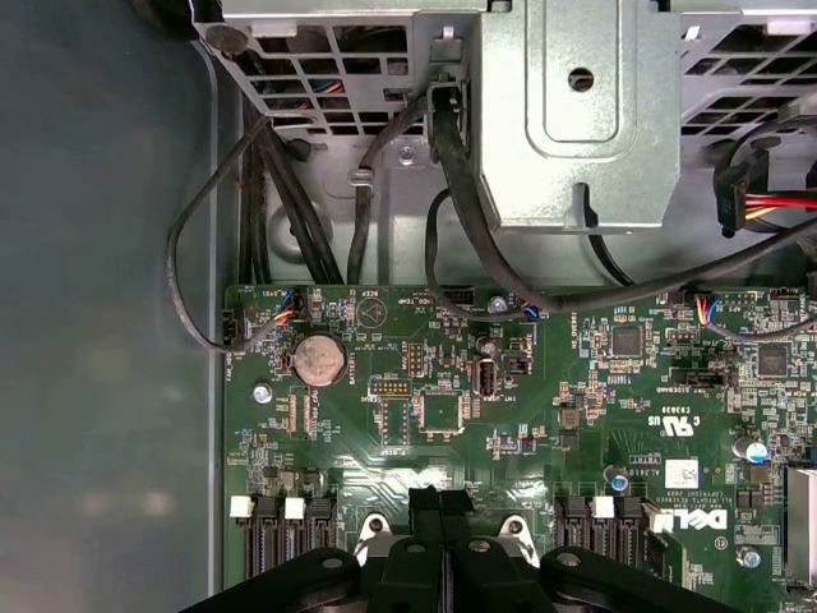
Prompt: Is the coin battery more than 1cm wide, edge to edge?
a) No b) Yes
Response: b

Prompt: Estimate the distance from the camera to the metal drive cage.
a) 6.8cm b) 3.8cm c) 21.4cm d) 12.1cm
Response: d

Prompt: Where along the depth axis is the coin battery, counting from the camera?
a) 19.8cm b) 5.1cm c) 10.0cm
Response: a

